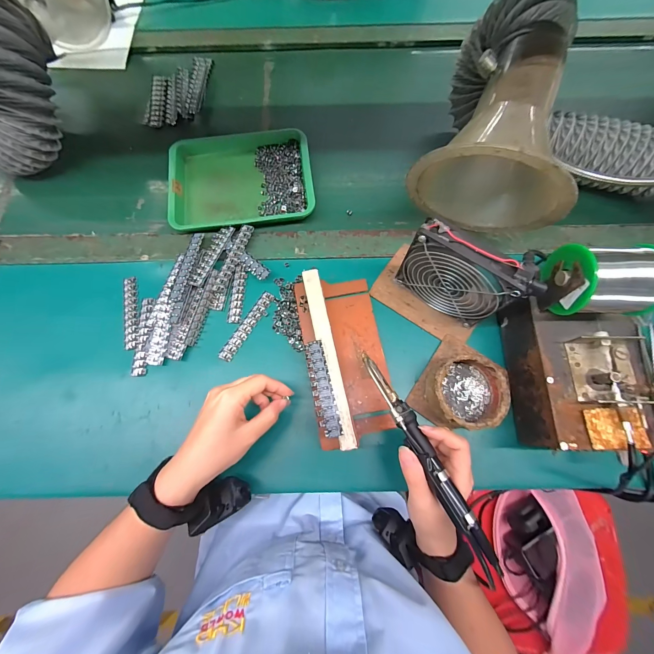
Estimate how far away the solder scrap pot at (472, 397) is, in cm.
34.5
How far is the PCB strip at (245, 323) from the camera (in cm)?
39.1
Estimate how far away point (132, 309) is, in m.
0.398
